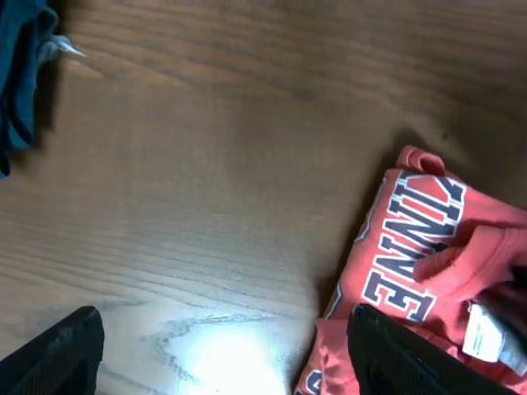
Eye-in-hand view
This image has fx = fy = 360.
To put the shirt at 422,263 at the image centre by turning the camera, should the camera turn left or right?
Right.
The small white tag at 65,47 would fall on which page of a book spread, left or right, if the image is printed mirrored?
Right.
